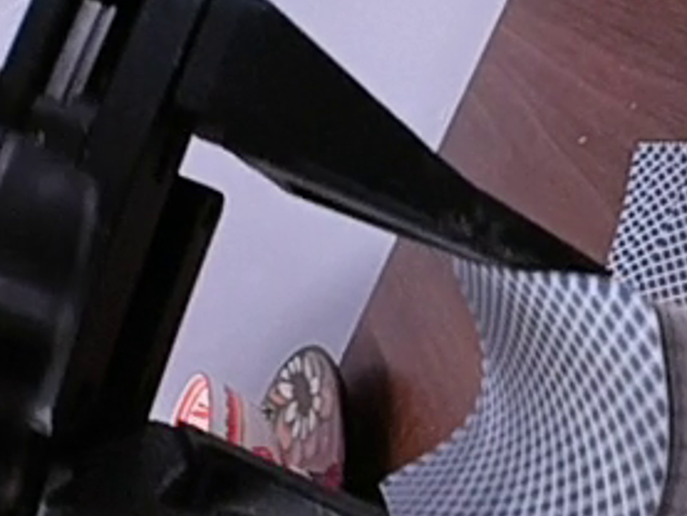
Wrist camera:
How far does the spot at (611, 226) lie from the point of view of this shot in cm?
Approximately 23.8 centimetres.

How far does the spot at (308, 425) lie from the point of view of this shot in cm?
Approximately 37.9 centimetres.

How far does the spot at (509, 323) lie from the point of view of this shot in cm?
Approximately 12.7 centimetres.

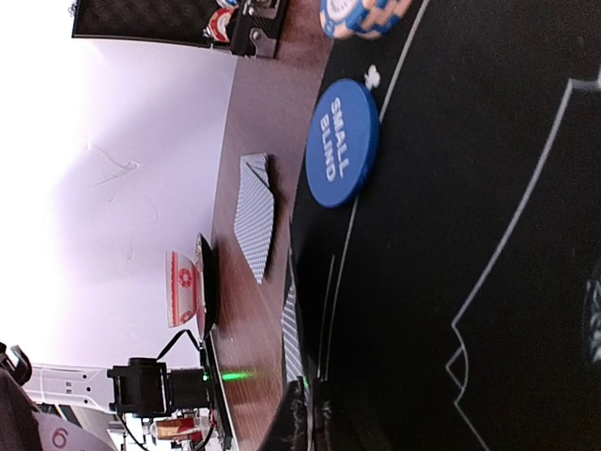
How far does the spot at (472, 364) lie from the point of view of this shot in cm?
Approximately 6.0 centimetres.

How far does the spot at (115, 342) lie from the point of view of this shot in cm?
Approximately 58.5 centimetres.

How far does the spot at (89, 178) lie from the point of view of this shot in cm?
Approximately 42.7 centimetres.

